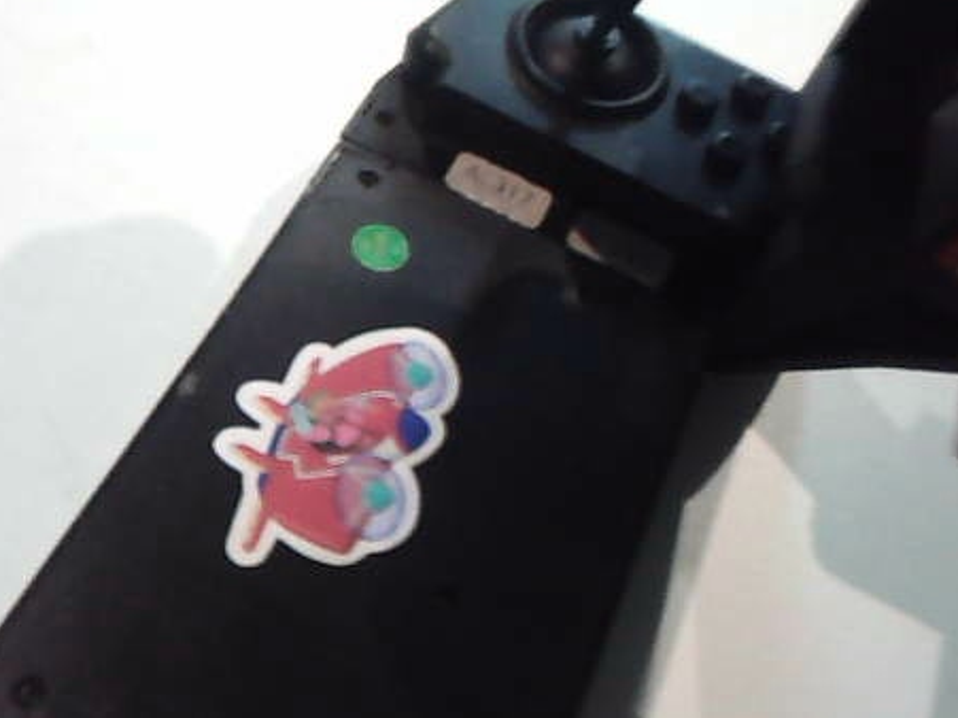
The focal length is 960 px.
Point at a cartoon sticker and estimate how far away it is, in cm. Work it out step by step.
Position in the image: (336, 442)
Endpoints: (226, 464), (445, 437)
Size in the image = sqrt((445 - 226)^2 + (464 - 437)^2) = 221 px
Actual size ≈ 3.6 cm
Depth = focal length * actual size / size in the image = 960 * 3.6 / 221 = 15.6 cm
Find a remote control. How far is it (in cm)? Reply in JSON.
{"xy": [417, 648], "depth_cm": 14.4}
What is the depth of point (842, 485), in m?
0.212
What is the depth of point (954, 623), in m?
0.207
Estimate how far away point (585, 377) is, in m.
0.169
